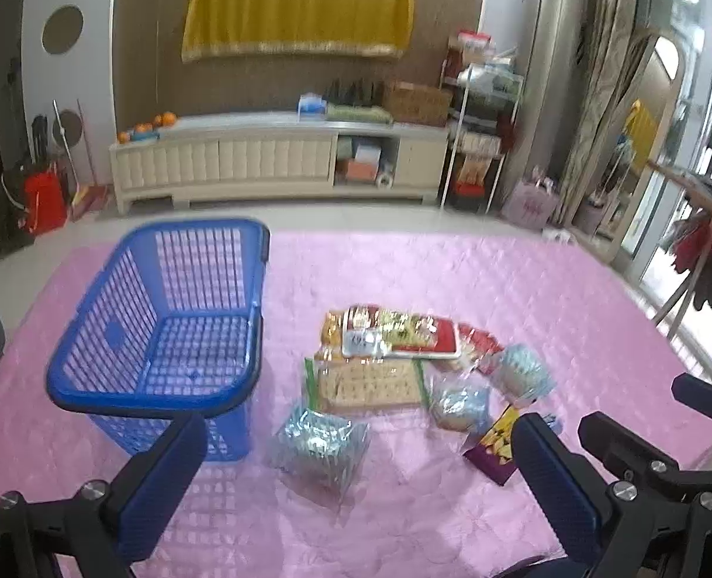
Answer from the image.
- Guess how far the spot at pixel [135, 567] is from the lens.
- 18.8 cm
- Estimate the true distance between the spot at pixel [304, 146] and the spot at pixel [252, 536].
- 164.9 cm
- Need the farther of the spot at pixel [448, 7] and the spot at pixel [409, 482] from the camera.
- The spot at pixel [448, 7]
